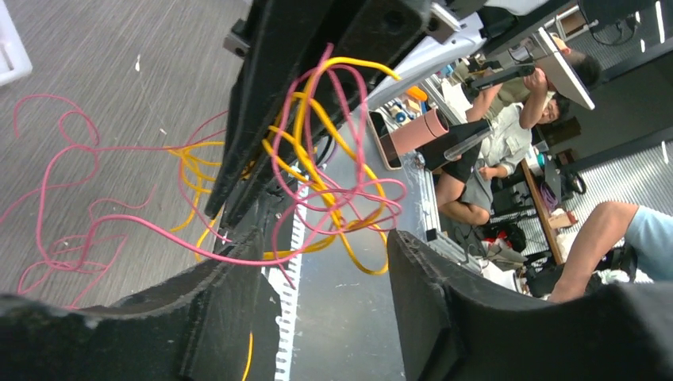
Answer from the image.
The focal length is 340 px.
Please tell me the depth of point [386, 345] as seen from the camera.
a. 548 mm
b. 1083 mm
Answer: a
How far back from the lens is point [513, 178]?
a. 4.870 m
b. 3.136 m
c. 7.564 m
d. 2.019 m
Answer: b
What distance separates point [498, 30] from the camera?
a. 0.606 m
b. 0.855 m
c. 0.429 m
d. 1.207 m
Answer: c
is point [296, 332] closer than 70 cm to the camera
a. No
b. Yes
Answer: b
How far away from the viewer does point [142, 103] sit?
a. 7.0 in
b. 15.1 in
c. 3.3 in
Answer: b
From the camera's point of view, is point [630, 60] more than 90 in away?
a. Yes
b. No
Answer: a
